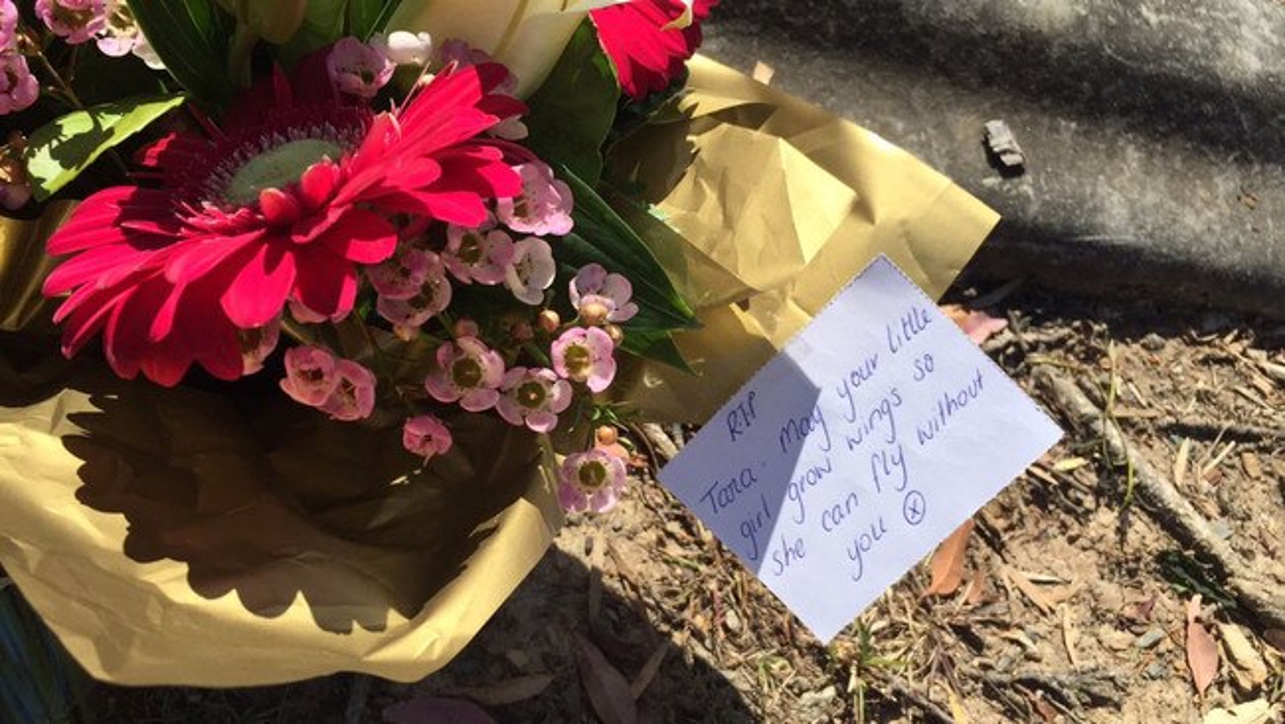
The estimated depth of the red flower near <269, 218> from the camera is 44.2 cm.
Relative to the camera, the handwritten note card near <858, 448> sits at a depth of 55.6 cm.
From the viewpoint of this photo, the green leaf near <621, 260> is 50.6 cm away.
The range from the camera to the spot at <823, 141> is 56.8 cm.
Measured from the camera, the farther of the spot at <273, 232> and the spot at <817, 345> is the spot at <817, 345>.
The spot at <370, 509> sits 51.2 cm from the camera.
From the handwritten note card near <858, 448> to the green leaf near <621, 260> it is 9.2 cm.
